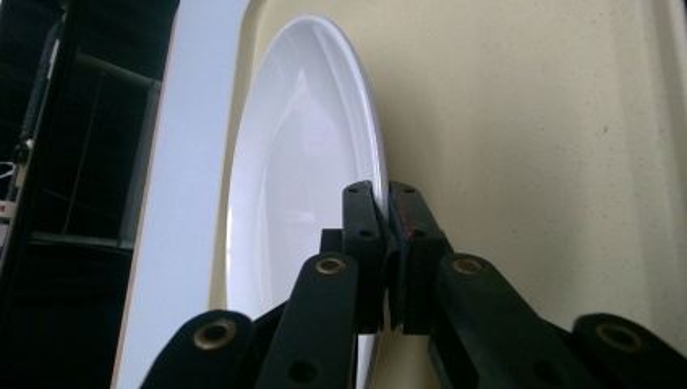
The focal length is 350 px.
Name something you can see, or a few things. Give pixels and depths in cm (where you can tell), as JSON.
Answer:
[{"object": "beige tray", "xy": [525, 146], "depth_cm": 15.7}, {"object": "white plate", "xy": [298, 162]}]

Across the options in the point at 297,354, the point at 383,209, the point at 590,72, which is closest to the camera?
the point at 297,354

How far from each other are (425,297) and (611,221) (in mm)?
95

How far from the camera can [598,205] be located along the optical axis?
0.438 feet

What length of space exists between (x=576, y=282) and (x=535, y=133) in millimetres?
64

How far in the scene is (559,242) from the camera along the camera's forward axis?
14.0cm

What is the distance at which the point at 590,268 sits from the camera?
0.131 metres

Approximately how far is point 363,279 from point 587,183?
0.356 feet

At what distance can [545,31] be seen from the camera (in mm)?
162

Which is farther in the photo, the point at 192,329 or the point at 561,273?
the point at 561,273

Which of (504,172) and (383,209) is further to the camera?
(504,172)

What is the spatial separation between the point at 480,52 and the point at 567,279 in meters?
0.119

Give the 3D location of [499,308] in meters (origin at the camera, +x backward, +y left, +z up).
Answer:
(-0.061, -0.027, -0.020)

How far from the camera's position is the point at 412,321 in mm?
83

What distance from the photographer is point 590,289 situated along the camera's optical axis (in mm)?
130

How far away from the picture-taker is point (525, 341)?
0.054m

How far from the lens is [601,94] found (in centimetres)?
14.0

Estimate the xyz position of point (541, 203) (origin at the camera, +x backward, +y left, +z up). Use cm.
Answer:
(-14.7, -8.3, -0.4)
